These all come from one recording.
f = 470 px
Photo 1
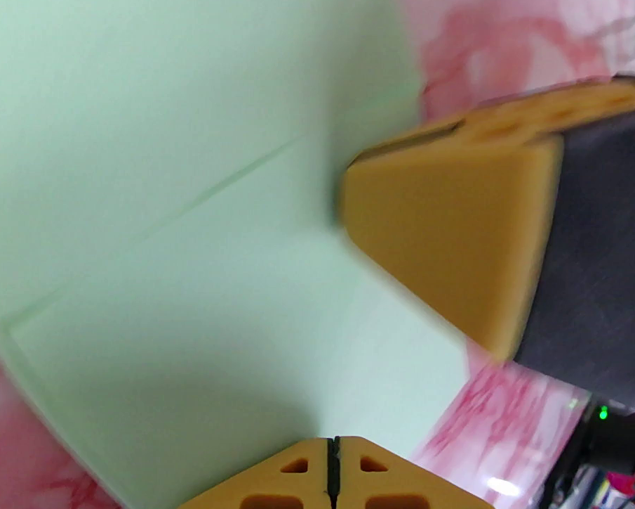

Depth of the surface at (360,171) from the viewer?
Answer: The depth is 0.082 metres.
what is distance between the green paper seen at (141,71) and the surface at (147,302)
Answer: ~0.033 metres
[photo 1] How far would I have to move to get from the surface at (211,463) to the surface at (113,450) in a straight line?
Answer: 0.020 metres or so.
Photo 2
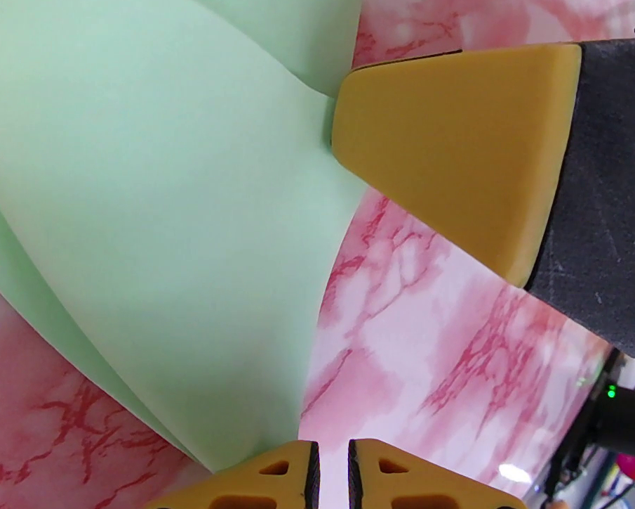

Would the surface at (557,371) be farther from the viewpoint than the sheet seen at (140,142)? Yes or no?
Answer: yes
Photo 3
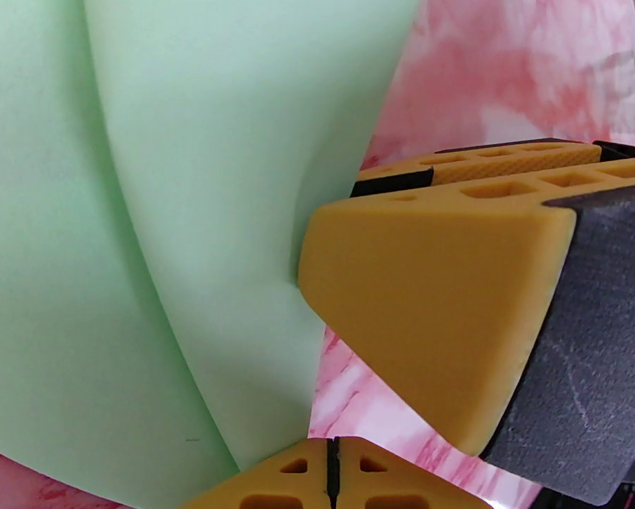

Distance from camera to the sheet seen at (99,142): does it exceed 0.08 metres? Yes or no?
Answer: no
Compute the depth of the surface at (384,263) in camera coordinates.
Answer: 0.064 metres from the camera.
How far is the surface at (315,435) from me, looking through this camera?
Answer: It's 0.106 metres away.
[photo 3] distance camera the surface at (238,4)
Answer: Roughly 0.062 metres.
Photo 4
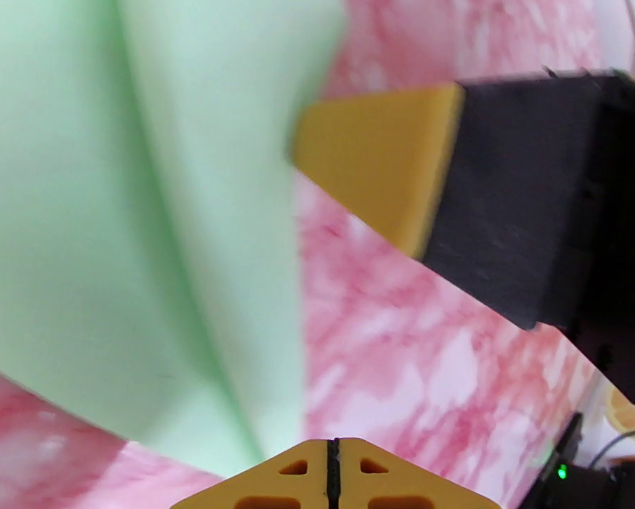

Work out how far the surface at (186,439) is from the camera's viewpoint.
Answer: I'd estimate 0.110 metres.
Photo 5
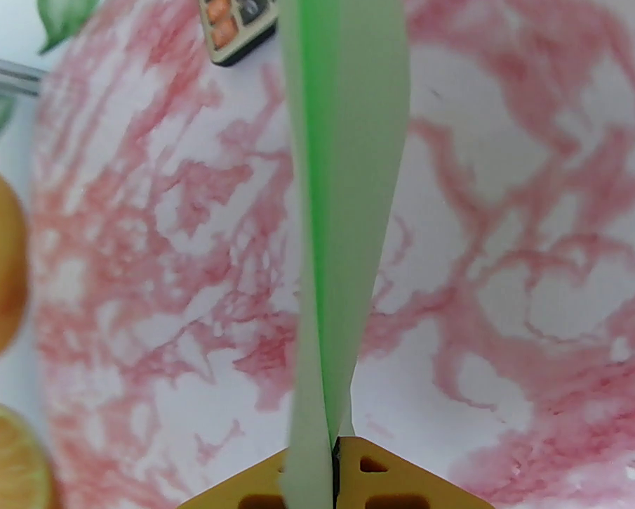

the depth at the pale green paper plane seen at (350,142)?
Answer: I'd say 0.073 metres.
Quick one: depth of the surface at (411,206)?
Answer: Somewhere near 0.179 metres.
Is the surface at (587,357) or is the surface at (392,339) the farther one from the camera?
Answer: The surface at (392,339) is further away.
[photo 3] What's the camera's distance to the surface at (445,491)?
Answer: Around 0.071 metres.
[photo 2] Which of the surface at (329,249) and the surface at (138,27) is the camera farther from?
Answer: The surface at (329,249).
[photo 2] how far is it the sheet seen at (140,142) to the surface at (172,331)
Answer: It comes to 0.030 metres.
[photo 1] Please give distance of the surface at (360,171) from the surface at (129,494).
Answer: Estimated: 0.069 metres.
